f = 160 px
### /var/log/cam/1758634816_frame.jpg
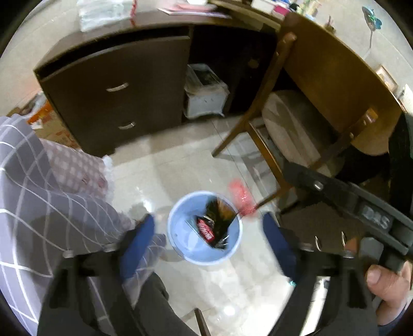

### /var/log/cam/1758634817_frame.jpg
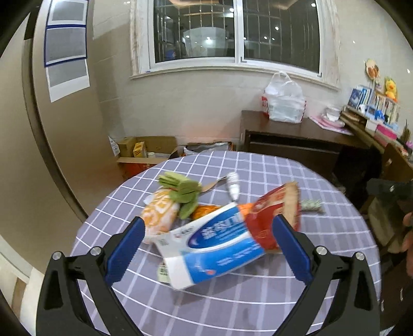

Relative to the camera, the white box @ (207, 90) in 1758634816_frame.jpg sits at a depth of 77 centimeters.
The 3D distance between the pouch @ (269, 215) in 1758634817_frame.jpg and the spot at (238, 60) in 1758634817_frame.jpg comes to 113 centimeters.
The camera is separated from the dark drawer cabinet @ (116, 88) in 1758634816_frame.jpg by 47 centimeters.
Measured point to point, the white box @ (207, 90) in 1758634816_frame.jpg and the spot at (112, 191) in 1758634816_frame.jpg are 67 centimeters apart.
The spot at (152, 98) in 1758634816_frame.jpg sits 62 centimeters from the camera.
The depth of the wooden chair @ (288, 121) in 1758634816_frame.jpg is 55 centimeters.
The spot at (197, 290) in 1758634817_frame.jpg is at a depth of 16 centimeters.
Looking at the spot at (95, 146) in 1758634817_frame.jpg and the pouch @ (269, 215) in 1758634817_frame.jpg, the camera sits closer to the pouch @ (269, 215) in 1758634817_frame.jpg.
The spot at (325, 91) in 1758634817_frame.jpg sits 83 centimeters from the camera.
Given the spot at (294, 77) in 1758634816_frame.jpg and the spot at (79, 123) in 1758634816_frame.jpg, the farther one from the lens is the spot at (79, 123) in 1758634816_frame.jpg.
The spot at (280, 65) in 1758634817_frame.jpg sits 88 centimeters from the camera.
